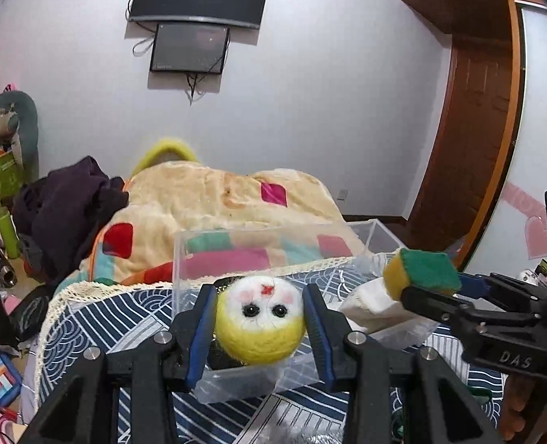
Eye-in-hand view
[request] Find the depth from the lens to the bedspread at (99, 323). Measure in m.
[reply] 0.203
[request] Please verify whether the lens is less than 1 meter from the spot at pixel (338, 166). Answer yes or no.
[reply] no
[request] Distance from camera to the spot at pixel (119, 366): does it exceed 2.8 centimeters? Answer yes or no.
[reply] yes
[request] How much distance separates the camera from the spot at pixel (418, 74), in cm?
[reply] 156.4
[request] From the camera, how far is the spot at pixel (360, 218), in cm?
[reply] 210.3
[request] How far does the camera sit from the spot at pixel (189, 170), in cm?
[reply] 70.6
